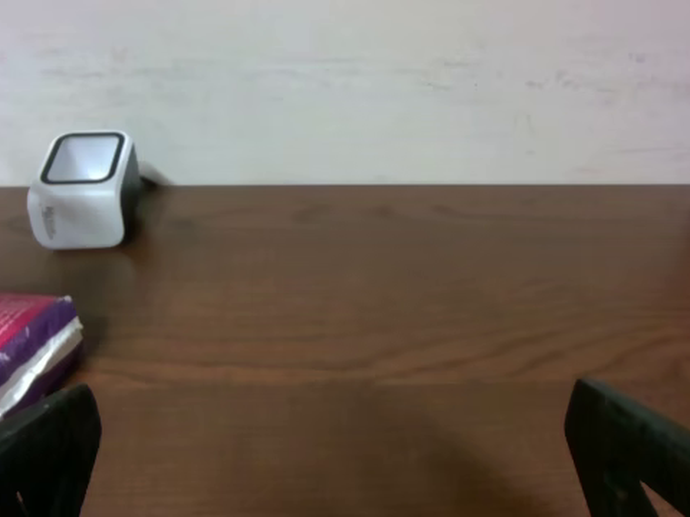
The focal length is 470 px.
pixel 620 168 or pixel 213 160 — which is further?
pixel 620 168

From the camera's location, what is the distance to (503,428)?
0.293m

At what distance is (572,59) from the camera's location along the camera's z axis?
556 mm

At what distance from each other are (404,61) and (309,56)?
0.110 metres

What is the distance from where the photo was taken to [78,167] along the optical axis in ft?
1.512

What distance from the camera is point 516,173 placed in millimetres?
626

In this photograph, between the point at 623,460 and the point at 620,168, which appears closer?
the point at 623,460

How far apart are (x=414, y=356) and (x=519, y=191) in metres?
0.357

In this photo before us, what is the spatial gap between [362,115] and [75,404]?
0.533 metres

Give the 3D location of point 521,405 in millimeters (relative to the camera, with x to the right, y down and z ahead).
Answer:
(115, 96, 310)

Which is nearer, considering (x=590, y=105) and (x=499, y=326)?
(x=499, y=326)

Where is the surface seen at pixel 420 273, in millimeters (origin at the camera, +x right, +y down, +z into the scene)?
(70, 14, 440)

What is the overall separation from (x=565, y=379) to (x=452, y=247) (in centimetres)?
18.6

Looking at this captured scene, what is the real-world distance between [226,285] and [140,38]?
310mm

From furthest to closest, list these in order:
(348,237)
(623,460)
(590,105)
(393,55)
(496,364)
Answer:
(590,105)
(393,55)
(348,237)
(496,364)
(623,460)

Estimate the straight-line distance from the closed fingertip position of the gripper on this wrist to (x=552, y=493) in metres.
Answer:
0.221

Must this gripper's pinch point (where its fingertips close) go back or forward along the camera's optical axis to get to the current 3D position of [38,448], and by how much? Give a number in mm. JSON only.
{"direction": "back", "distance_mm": 23}

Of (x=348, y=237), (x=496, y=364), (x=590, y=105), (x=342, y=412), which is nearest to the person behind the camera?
(x=342, y=412)

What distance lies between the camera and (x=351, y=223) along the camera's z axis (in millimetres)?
523

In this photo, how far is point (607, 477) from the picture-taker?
0.085m

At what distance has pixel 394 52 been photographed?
53.7cm

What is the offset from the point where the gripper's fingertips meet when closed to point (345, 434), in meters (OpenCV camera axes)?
(0.005, 0.073, 0.191)

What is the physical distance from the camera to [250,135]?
0.574 m

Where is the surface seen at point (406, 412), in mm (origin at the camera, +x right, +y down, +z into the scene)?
(39, 99, 301)

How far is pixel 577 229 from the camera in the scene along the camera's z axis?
0.525 metres

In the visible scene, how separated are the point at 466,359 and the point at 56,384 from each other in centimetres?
28.5

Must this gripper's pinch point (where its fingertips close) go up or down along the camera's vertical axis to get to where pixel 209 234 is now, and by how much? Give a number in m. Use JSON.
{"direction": "up", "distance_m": 0.060}
